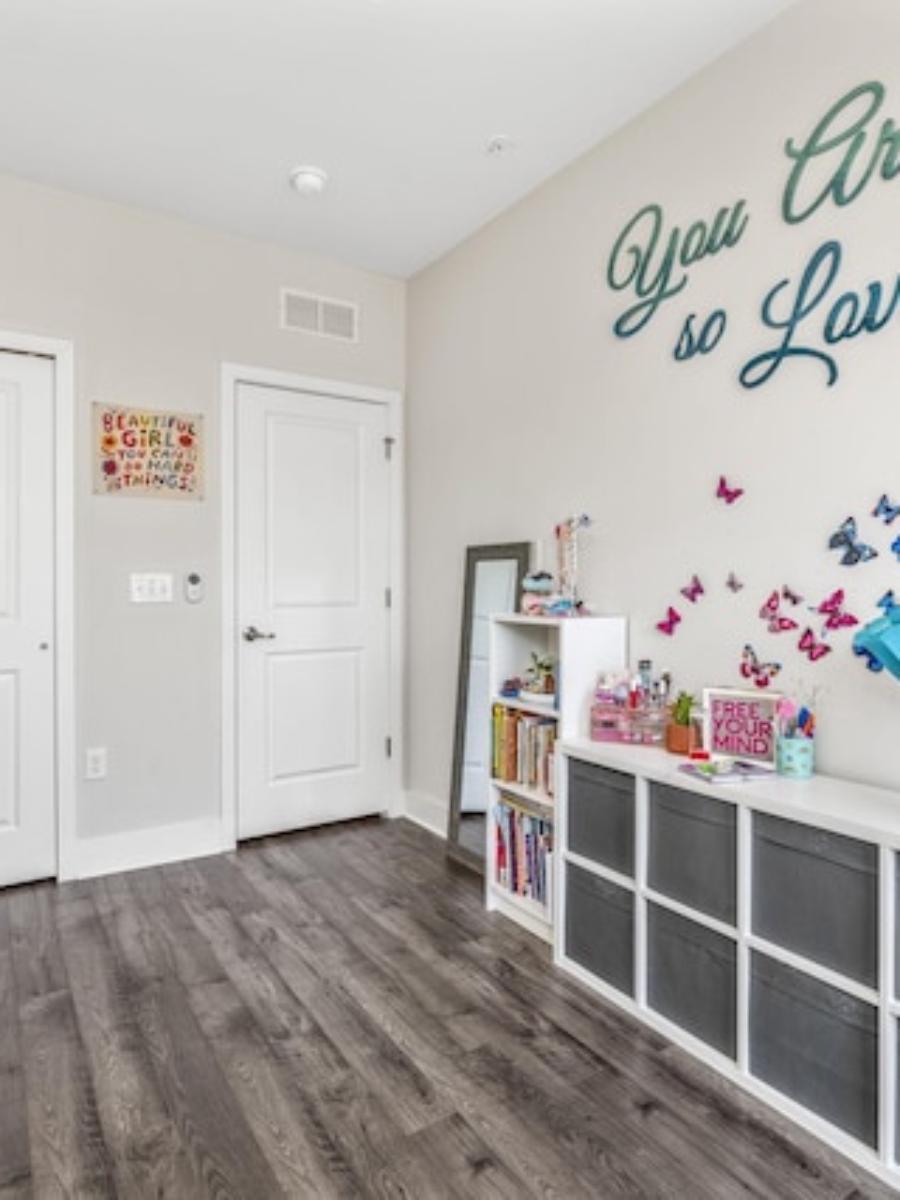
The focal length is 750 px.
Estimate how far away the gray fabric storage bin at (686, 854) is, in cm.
181.9
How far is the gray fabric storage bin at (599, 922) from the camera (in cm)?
208.2
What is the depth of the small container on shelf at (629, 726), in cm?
221.7
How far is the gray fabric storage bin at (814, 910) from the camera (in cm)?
155.4
